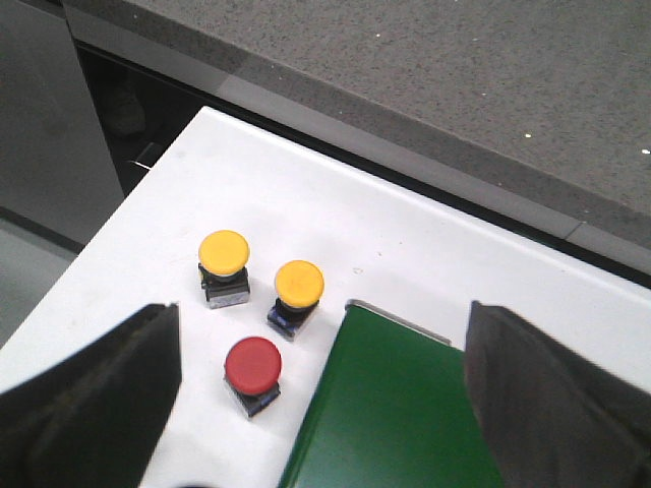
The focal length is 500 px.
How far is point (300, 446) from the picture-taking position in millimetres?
321

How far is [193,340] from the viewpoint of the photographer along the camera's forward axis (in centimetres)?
41.2

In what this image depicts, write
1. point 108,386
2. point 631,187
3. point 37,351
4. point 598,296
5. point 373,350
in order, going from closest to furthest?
1. point 108,386
2. point 373,350
3. point 37,351
4. point 631,187
5. point 598,296

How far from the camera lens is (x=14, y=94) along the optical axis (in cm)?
71.1

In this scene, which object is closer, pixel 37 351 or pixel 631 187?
pixel 37 351

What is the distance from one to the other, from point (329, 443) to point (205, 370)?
0.417 ft

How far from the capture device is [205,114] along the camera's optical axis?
0.551m

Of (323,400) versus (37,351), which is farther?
(37,351)

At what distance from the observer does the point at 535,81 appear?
517mm

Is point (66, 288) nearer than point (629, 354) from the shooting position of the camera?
Yes

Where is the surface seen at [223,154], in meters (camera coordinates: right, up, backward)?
(-0.108, 0.071, -0.525)

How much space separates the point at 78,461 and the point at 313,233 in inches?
16.44

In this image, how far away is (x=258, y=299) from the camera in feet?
1.442

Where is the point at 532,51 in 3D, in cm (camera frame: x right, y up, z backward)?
(22.4, 18.5, -54.5)

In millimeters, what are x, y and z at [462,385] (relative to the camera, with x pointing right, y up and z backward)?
(97, -117, -358)

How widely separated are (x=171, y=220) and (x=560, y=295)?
0.384m

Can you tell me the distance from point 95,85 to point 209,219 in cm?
28.4

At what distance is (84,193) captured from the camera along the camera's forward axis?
89.5 cm

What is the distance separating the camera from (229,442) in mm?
375

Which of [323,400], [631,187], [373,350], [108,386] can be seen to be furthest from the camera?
[631,187]

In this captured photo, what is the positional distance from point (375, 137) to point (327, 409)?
277 millimetres

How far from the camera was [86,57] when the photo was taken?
59.0 cm

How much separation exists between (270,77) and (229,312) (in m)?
0.232
